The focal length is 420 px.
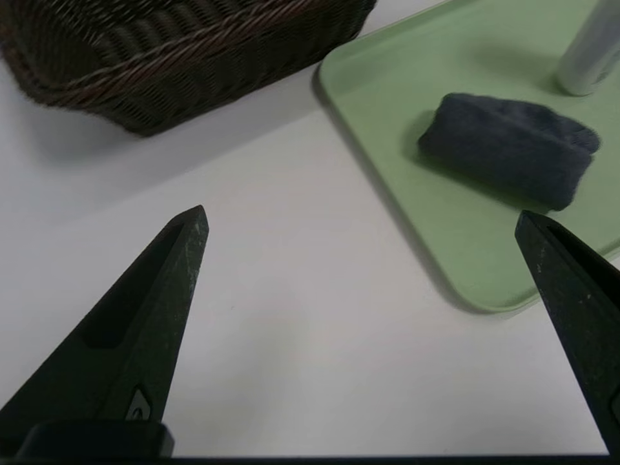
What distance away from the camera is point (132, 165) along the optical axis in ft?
1.205

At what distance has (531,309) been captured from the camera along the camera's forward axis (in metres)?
0.287

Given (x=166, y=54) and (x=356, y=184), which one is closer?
(x=166, y=54)

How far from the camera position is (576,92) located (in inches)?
13.43

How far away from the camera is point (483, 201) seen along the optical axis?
0.320m

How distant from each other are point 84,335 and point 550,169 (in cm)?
29.3

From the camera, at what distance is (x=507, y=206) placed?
0.316 metres

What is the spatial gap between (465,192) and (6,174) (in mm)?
395

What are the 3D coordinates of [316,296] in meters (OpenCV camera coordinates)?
(0.005, 0.047, 0.306)

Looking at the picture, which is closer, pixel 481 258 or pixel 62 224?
pixel 481 258

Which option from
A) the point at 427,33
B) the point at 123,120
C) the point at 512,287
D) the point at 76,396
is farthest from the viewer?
the point at 427,33

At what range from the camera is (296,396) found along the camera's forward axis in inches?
11.06

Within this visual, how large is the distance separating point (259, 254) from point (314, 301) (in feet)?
0.189

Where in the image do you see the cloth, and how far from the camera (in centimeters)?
(507,146), 28.4 centimeters

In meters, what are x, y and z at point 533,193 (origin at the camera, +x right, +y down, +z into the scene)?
(0.160, -0.028, 0.291)

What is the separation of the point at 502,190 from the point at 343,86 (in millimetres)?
166

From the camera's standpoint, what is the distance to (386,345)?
288 mm

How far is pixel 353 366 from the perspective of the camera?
285 mm
